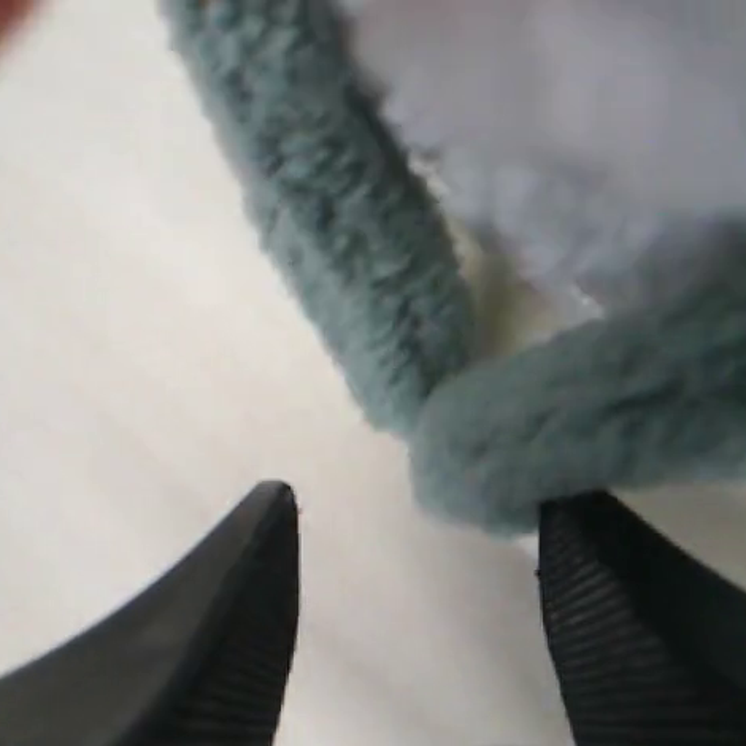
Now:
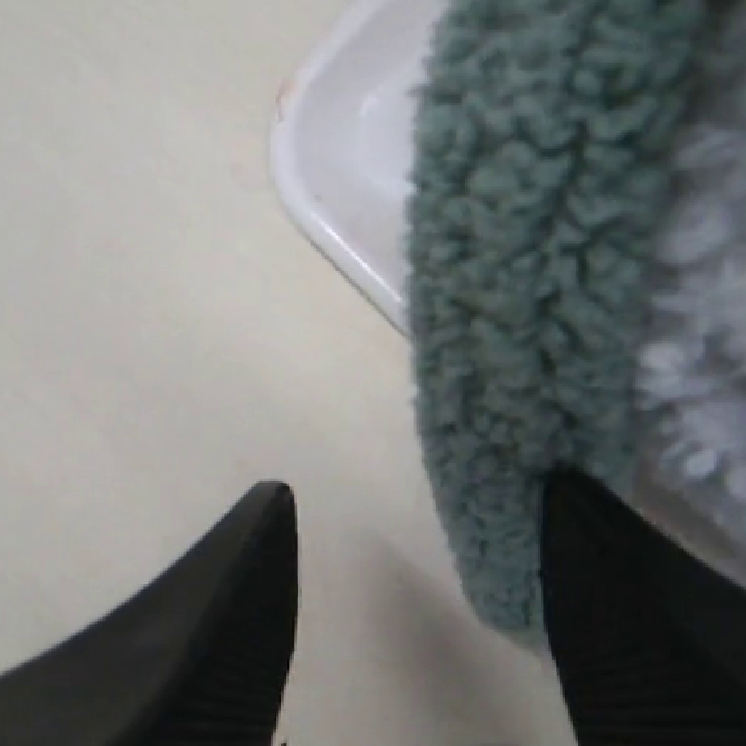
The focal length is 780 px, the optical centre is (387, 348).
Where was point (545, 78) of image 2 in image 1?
out of view
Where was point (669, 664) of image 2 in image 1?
on the gripper
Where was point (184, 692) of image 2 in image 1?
on the gripper
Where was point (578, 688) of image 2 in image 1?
on the gripper
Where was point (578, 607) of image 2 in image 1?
on the gripper
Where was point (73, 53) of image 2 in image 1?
out of view
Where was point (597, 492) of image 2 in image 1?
on the gripper
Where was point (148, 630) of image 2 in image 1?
on the gripper
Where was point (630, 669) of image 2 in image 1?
on the gripper
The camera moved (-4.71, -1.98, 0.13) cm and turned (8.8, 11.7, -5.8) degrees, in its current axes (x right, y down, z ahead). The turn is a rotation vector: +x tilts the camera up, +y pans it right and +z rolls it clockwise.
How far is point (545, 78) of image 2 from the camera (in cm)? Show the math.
Same point in image 1: out of view, so can't triangulate
Estimated depth ≈ 8.8 cm
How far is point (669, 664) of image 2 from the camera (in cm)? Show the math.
Same point in image 1: it moves with the camera, so can't triangulate
Estimated depth ≈ 6.9 cm
